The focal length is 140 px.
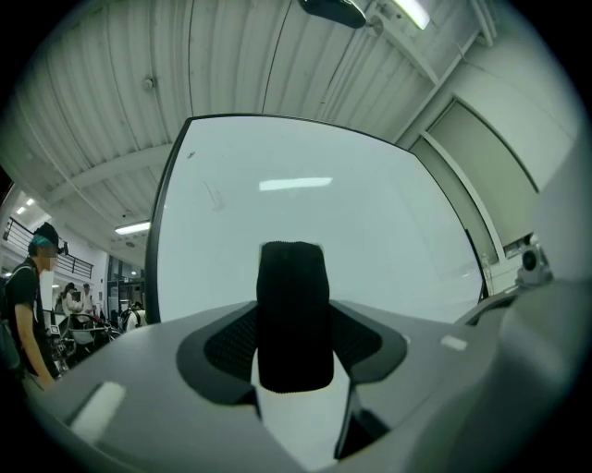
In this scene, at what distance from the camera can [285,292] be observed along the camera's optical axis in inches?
3.41

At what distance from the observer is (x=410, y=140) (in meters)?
1.500

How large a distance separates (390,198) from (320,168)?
194mm

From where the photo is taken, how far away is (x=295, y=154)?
0.268 meters

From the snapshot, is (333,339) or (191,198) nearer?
(333,339)

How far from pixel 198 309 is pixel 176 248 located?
7.7 cm

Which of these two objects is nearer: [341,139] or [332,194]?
[332,194]

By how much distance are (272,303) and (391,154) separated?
2.167ft

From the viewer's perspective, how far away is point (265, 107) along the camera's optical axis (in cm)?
105.1

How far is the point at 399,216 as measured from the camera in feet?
0.925

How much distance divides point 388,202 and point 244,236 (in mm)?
319

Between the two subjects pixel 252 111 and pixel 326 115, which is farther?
pixel 326 115

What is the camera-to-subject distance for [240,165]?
0.217m

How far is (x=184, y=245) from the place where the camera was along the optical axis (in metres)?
0.142

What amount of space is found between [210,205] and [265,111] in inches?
59.21

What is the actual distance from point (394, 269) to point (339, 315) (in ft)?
0.663

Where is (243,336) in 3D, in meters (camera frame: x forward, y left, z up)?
(0.066, 0.030, -0.058)

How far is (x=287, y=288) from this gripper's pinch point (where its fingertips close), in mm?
32

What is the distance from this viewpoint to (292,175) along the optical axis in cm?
23.7

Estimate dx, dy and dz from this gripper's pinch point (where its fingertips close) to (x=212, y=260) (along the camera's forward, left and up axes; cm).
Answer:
(3.6, 10.5, 2.5)

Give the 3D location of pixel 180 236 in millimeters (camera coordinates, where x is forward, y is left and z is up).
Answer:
(145, 143, -1)

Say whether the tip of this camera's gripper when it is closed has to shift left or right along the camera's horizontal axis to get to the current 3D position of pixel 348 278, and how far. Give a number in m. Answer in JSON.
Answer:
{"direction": "right", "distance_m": 0.064}

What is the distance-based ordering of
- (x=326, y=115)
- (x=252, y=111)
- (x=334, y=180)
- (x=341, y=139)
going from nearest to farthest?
(x=334, y=180)
(x=341, y=139)
(x=252, y=111)
(x=326, y=115)

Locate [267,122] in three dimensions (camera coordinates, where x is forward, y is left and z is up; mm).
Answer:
(306, 75, 300)

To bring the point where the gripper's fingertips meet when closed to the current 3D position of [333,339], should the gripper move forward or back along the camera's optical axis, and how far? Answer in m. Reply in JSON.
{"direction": "back", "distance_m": 0.029}

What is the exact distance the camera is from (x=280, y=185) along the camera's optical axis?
0.722ft

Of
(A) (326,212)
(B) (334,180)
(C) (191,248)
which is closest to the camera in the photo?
(C) (191,248)
